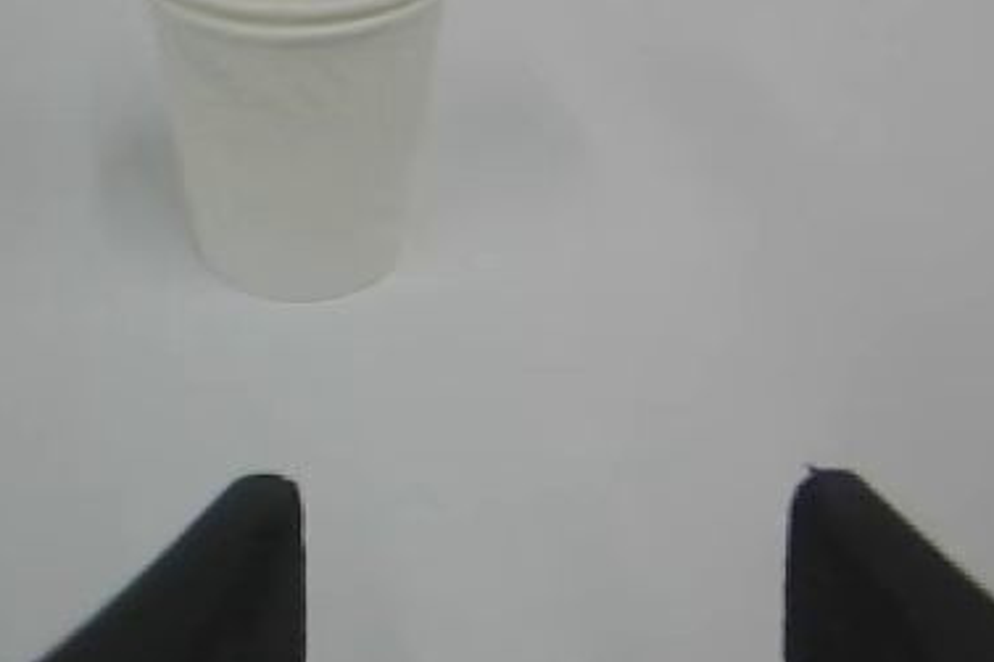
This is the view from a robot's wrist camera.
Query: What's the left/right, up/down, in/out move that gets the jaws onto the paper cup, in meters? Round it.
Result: 0.05m to the left / 0.01m up / 0.16m forward
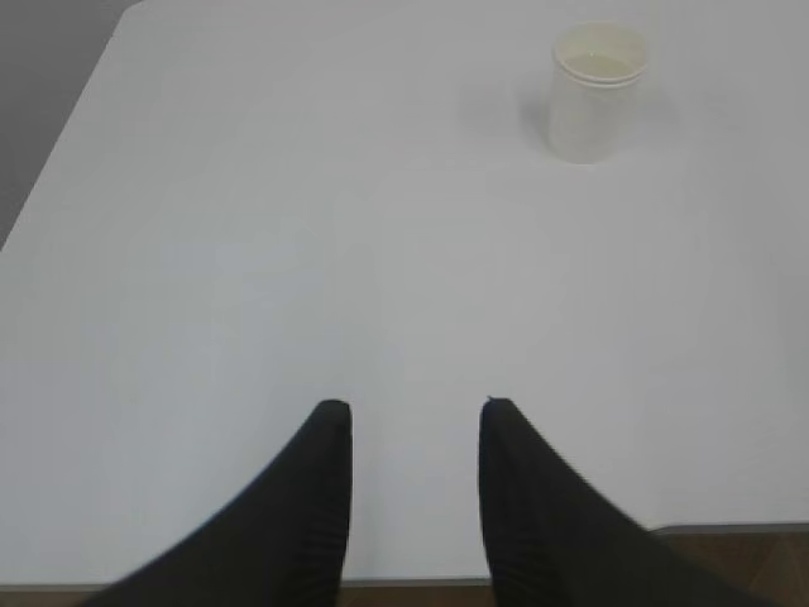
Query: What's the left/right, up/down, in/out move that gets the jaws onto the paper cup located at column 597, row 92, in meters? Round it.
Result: 0.13m to the right / 0.04m up / 0.36m forward
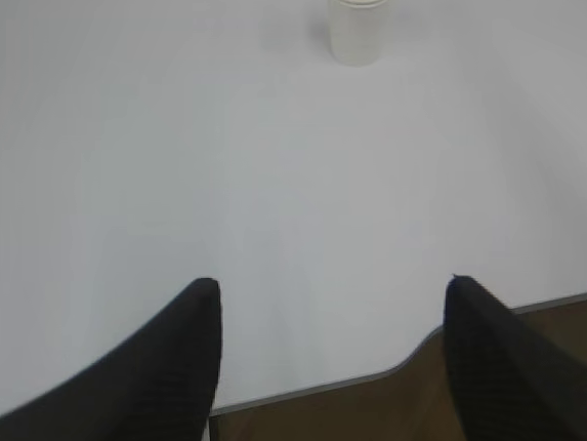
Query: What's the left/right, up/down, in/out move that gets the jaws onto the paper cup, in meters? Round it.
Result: 0.03m to the right / 0.05m up / 0.40m forward
